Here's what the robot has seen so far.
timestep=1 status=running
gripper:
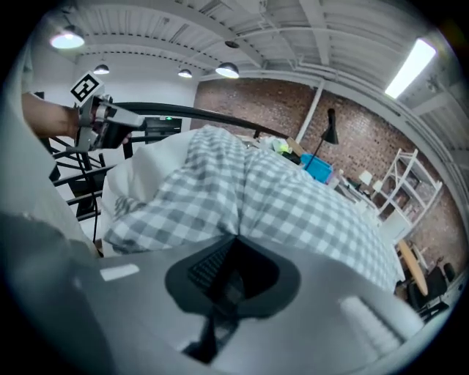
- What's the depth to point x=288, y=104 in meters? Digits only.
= 2.34
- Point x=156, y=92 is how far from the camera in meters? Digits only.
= 3.45
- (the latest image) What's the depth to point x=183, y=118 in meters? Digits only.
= 5.29
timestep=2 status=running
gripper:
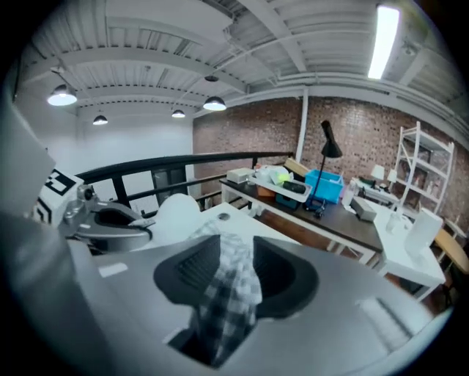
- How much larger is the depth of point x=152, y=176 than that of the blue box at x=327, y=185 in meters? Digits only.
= 4.10
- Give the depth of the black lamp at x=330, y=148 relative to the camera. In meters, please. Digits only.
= 0.50
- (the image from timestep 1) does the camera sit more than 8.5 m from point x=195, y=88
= No.
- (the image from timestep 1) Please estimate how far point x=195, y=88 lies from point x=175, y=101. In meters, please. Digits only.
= 1.26
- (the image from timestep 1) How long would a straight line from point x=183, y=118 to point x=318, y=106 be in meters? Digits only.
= 6.13
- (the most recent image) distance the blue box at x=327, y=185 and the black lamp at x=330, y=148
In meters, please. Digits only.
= 0.31
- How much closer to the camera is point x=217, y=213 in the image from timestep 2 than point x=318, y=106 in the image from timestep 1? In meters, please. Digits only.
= 1.35
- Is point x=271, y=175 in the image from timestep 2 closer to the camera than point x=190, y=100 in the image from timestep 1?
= Yes.
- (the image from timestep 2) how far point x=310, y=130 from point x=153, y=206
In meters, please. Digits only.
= 6.66
